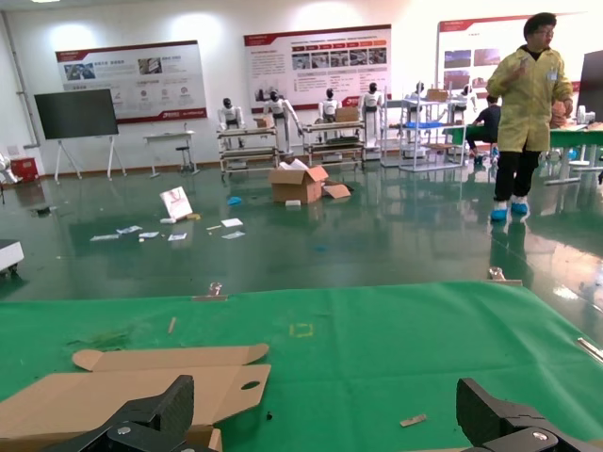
what's the real distance the spot at pixel x=550, y=201 to the spot at pixel x=420, y=266
approx 2.56 m

Could you estimate how far the spot at pixel x=261, y=104 is from the camera?
It's 6.84 m away.

Which is nearer in depth, the spot at pixel x=314, y=159 or the spot at pixel x=420, y=266?
Should be the spot at pixel x=420, y=266.

Where along the depth axis is the spot at pixel x=395, y=104, counting from the camera?
Roughly 6.52 m.

What depth would a depth sensor at the camera report for the spot at pixel x=317, y=88?
Roughly 6.84 m from the viewpoint.

If I'm looking through this camera, how far away is the spot at pixel x=550, y=201?
Roughly 4.32 m.

Work out how far the spot at pixel x=256, y=210 is from the camera's viewpoint.
I'd estimate 4.53 m.

Determine the distance from the spot at pixel x=261, y=104 to the spot at pixel x=314, y=159.
~1.42 m

